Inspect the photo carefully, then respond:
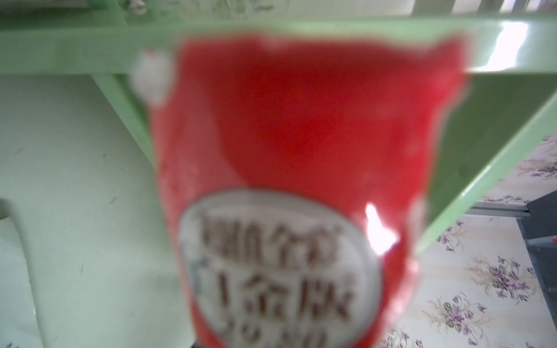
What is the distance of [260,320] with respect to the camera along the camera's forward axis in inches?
2.55

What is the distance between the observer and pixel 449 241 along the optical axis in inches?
26.01

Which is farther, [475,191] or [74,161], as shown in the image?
[74,161]

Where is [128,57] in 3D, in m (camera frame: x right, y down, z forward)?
(-0.048, -0.035, 0.064)

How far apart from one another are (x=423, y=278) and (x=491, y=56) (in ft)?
2.595

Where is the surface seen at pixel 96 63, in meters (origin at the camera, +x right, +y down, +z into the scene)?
(-0.060, -0.034, 0.066)

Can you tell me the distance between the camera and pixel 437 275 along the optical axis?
0.627 meters

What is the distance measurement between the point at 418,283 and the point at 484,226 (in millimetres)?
305

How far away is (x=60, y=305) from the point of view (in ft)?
0.534

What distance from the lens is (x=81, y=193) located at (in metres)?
0.175

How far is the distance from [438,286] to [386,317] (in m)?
0.766

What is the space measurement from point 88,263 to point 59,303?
31 millimetres

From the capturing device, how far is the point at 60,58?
6.7 cm

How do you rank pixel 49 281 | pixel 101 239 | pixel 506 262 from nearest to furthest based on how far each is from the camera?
1. pixel 49 281
2. pixel 101 239
3. pixel 506 262

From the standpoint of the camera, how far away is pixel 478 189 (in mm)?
85

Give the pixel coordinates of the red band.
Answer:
(301, 126)

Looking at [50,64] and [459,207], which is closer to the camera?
[50,64]

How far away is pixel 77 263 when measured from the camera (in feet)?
0.569
